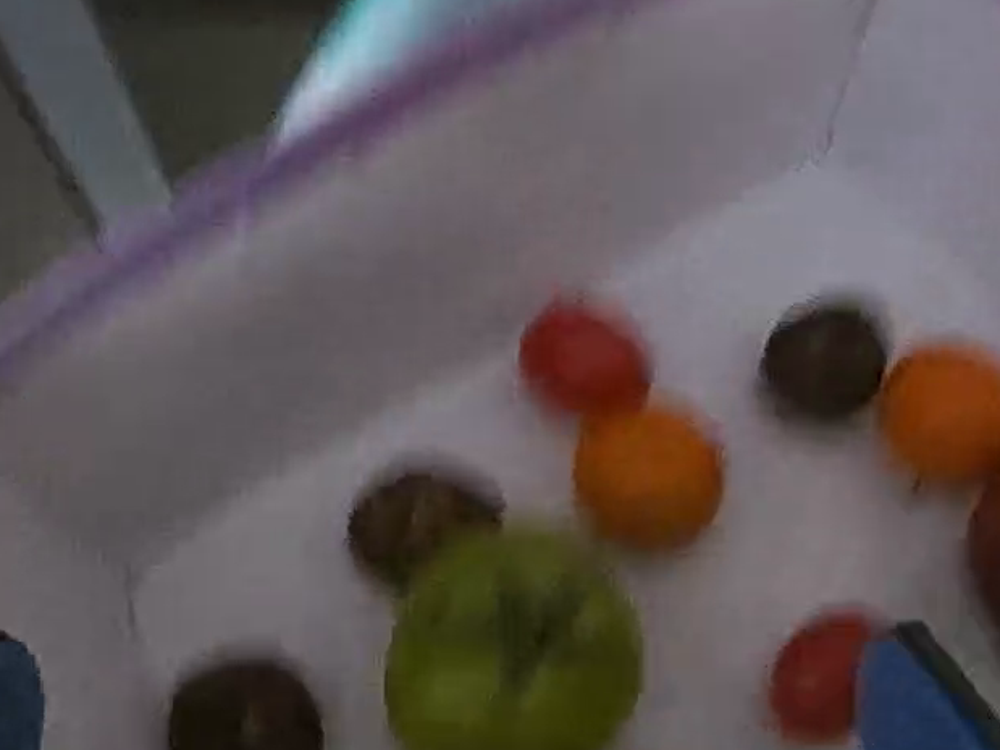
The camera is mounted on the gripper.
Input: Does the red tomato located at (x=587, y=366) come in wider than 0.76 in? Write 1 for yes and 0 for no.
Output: 1
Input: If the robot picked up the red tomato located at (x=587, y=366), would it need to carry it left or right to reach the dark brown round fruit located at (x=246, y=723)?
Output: left
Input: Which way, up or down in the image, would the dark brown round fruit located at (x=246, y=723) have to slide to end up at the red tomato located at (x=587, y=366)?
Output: up
